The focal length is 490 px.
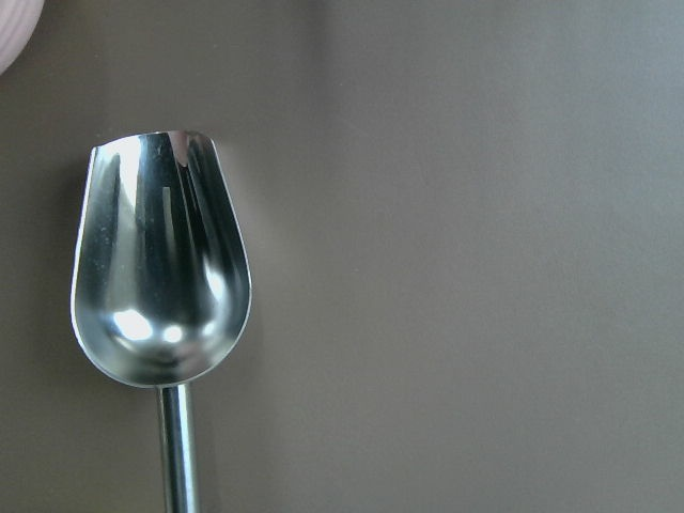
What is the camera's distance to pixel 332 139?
0.301m

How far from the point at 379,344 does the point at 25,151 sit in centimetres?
24.6

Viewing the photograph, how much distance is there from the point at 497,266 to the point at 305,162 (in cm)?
13.5

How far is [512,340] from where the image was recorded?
31.2 cm

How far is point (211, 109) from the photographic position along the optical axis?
29.8 cm

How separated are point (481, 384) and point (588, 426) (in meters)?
0.075

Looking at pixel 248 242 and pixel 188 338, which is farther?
pixel 248 242

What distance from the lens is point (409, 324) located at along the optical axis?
30.9 cm

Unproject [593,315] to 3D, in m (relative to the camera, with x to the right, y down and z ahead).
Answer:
(0.158, 0.038, 0.312)

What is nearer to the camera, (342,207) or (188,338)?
(188,338)

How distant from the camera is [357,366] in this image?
310 millimetres

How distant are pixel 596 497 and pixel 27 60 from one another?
0.447 m

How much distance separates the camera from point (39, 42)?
0.960 feet

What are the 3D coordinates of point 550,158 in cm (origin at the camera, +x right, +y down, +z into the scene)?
(12.8, -5.9, 30.5)

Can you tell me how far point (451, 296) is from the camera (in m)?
0.309

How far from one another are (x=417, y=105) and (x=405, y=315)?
0.425 feet

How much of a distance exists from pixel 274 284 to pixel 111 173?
112 millimetres

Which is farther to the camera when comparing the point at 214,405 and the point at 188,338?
the point at 214,405

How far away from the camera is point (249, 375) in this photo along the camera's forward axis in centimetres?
30.9

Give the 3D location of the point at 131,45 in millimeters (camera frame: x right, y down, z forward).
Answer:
(-126, -125, 294)

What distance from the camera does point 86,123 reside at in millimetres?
297
